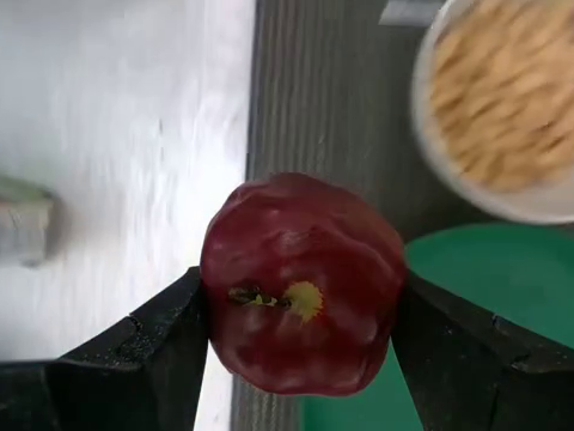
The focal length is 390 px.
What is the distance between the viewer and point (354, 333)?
0.089 metres

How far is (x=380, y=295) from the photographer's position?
0.089 metres

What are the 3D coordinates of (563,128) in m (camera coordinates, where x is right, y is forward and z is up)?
(0.180, 0.261, 0.056)

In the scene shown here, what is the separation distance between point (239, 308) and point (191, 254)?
0.227 metres

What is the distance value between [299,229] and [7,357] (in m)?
0.348

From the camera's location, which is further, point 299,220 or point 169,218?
point 169,218

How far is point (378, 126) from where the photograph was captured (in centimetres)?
30.0

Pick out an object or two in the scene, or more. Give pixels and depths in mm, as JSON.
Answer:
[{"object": "red apple", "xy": [304, 281], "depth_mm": 87}]

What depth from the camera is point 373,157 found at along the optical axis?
0.989 ft

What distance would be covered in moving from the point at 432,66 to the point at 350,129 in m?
0.075

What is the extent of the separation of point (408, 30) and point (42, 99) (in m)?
0.292

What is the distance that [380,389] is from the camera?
30.5cm

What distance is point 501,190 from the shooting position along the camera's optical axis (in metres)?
0.272

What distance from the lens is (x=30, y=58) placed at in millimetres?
298

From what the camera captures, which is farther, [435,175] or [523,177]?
[435,175]

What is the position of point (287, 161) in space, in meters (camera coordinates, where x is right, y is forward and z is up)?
(0.000, 0.301, 0.042)

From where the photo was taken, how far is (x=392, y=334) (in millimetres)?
99
